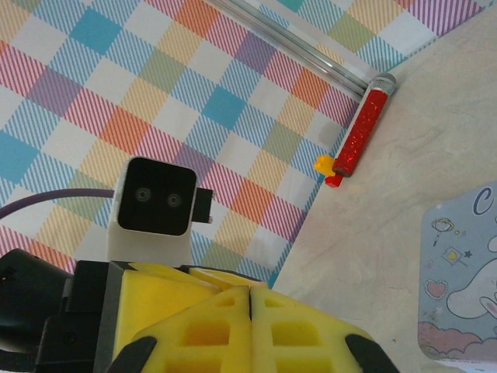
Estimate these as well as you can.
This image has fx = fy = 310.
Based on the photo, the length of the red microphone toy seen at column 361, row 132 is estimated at 25.5 centimetres.
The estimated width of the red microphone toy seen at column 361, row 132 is 4.6 centimetres.
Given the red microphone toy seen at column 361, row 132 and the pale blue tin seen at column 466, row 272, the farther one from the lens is the red microphone toy.
